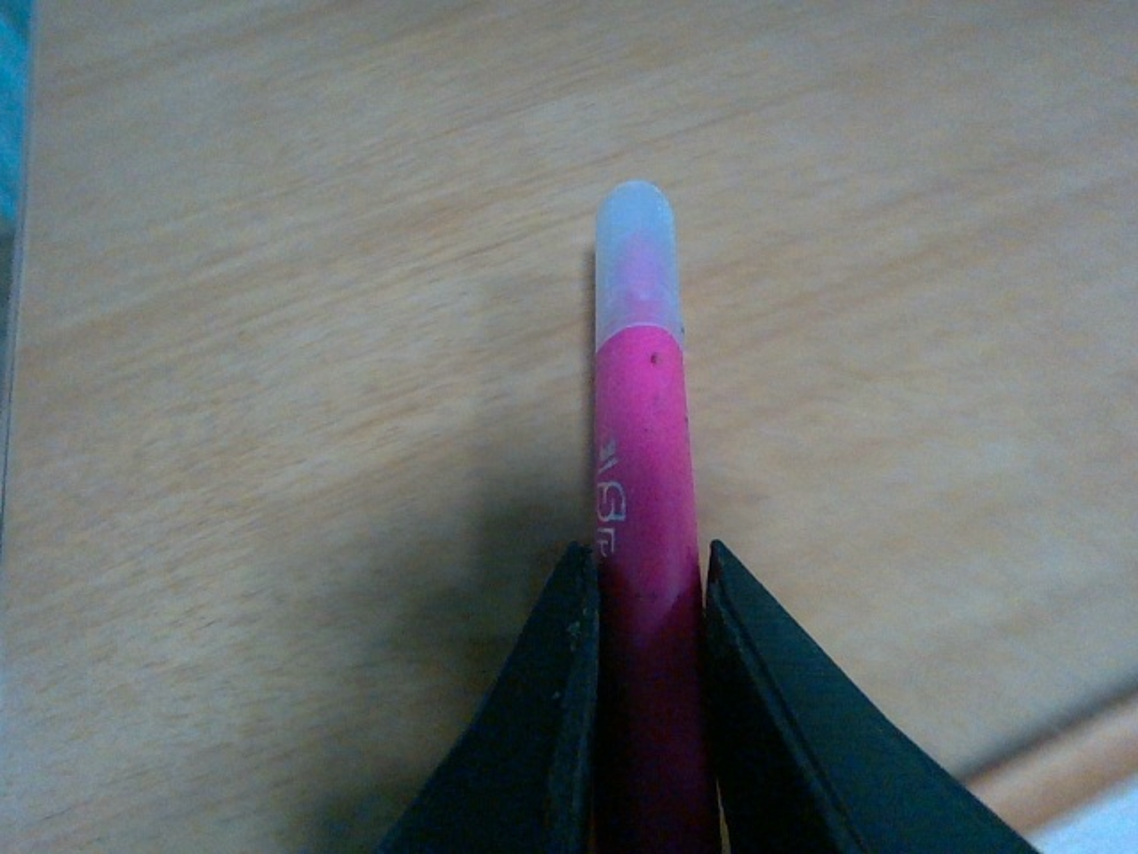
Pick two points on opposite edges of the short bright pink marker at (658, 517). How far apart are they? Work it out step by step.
Physical span ≈ 1.4 cm
Edges: (596, 518), (694, 517)
Span in the image = √((694 - 596)² + (518 - 517)²) = 98 px
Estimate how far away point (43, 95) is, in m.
0.235
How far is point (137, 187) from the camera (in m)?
0.198
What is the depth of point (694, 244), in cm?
16.7
